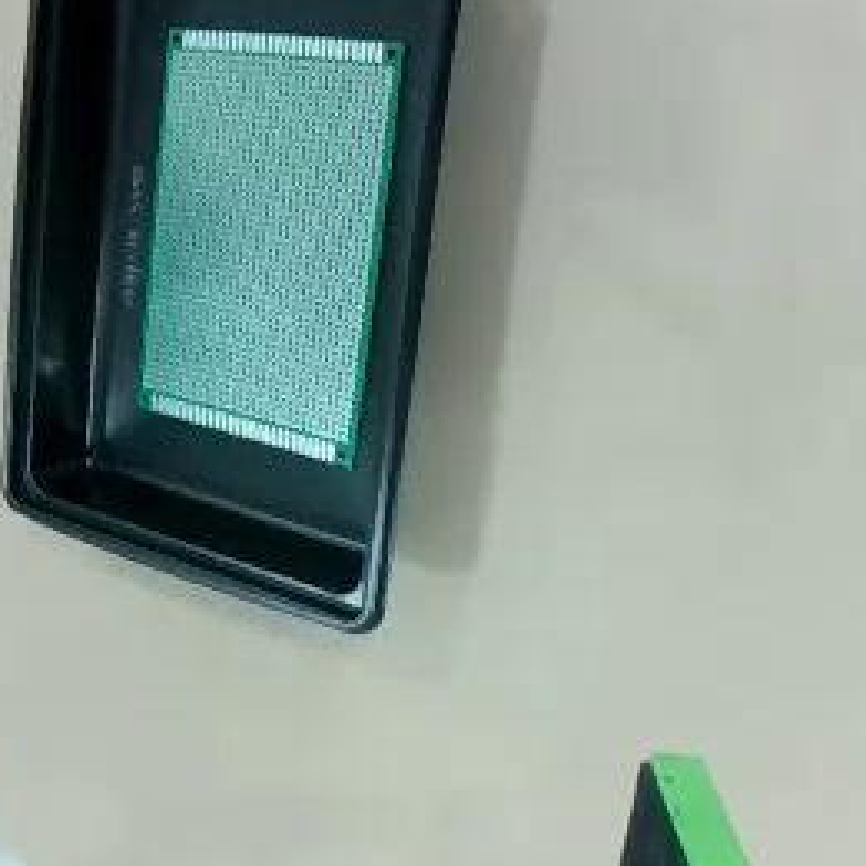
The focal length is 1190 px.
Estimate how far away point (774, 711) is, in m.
0.284
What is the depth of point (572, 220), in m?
0.291
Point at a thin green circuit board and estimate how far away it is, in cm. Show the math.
Position in the image: (273, 121)
Edges: (247, 439), (287, 33)
Apparent size = √((287 - 247)² + (439 - 33)²) = 408 px
Actual size ≈ 12.1 cm
Distance = focal length × actual size / apparent size = 1190 × 12.1 / 408 = 35.3 cm
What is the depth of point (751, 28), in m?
0.256
